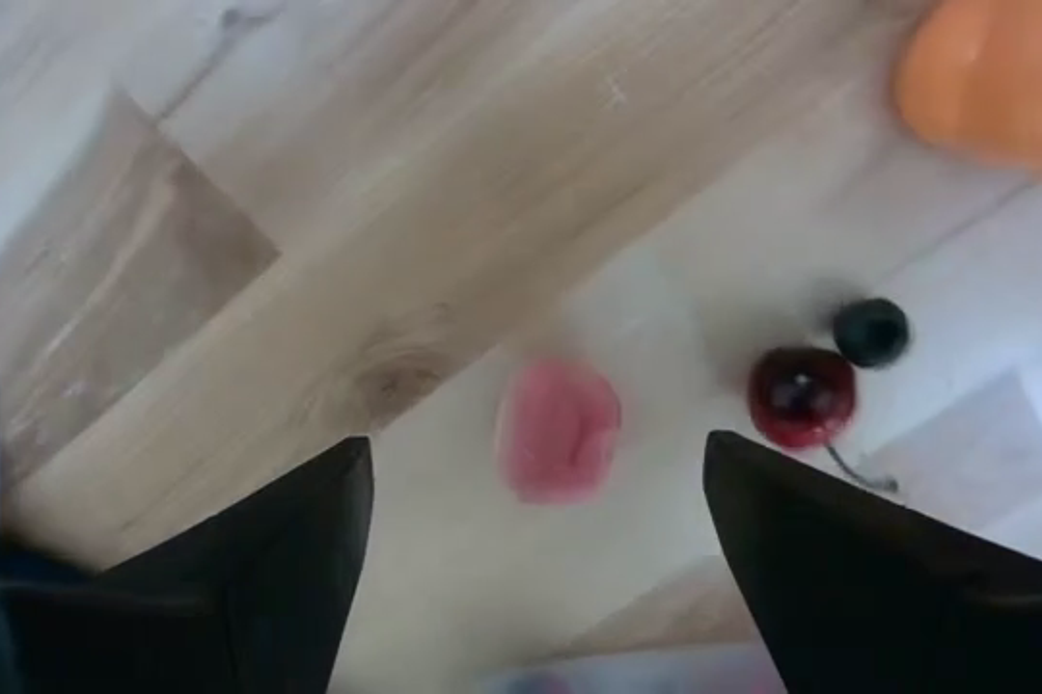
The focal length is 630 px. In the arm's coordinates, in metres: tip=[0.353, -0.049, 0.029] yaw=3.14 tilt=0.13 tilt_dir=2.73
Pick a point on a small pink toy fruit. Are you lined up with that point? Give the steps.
Small pink toy fruit: pixel (558, 428)
Going straight down, the gripper lands at: (503, 369)
Error right in the image ≈ 0.011 m
Error up in the image ≈ -0.008 m
Image right, in the arm's axes = (cos(yaw), sin(yaw)) = (cos(3.14), sin(3.14)) = (-1.000, 0.002)
Image up, in the arm's axes = (-sin(yaw), cos(yaw)) = (-0.002, -1.000)
Move = error right × image right + error up × image up = 0.011 × (-1.000, 0.002) + (-0.008) × (-0.002, -1.000) = (-0.011, 0.008) m
New position = tip + move = (0.353, -0.049) + (-0.011, 0.008) = (0.342, -0.041) m
Length of the move = √((-0.011)² + 0.008²) = 0.014 m
Lined up (within 0.02 m)? 0.014 < 0.02, so yes
